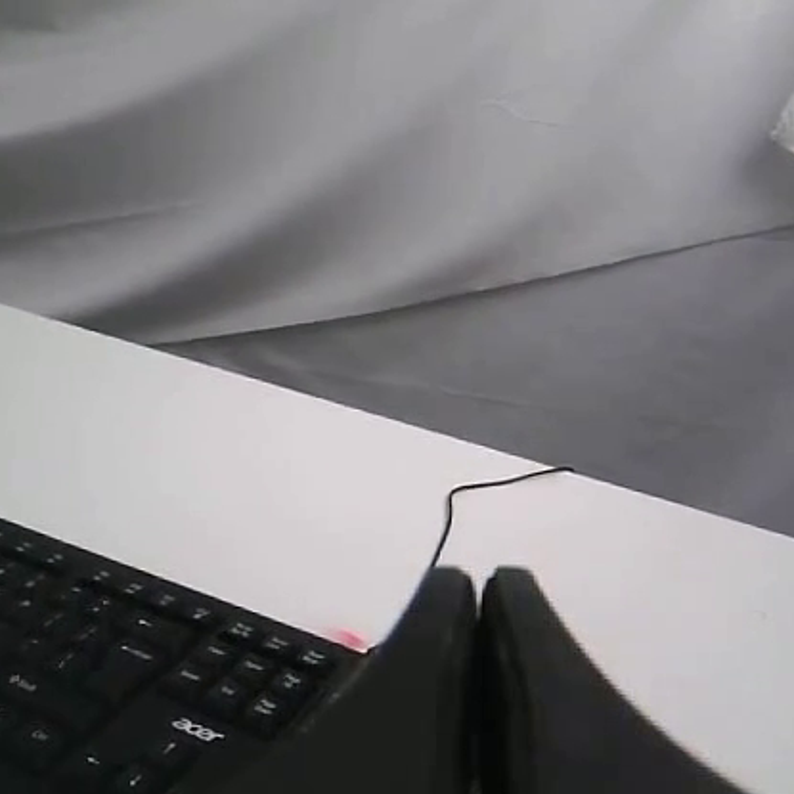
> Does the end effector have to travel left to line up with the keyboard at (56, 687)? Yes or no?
yes
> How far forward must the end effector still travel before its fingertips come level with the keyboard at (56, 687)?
~0.230 meters
